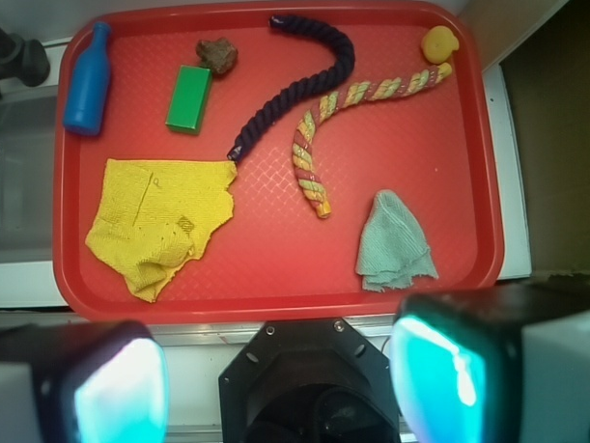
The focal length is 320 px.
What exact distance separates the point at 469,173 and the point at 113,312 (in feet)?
1.17

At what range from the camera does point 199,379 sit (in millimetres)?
275

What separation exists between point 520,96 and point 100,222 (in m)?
0.41

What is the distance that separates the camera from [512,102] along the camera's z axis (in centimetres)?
32.1

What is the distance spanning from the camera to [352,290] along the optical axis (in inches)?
11.46

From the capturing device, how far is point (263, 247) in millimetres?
289

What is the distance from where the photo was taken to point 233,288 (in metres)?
0.28

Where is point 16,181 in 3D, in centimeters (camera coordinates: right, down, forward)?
(-27.1, -3.9, 28.2)

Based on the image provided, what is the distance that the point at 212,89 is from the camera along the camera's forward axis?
301 millimetres

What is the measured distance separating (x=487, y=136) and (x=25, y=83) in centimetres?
45.3

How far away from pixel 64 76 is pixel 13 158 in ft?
0.32

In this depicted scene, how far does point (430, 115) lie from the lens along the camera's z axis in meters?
0.31

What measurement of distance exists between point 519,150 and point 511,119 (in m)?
0.03

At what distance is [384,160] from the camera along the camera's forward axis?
30.3cm

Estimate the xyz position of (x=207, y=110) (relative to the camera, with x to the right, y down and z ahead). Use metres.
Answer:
(-0.083, -0.105, 0.299)

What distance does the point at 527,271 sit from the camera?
1.014 ft

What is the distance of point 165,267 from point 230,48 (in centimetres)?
20.9

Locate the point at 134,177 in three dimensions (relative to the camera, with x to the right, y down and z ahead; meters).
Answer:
(-0.146, -0.041, 0.283)
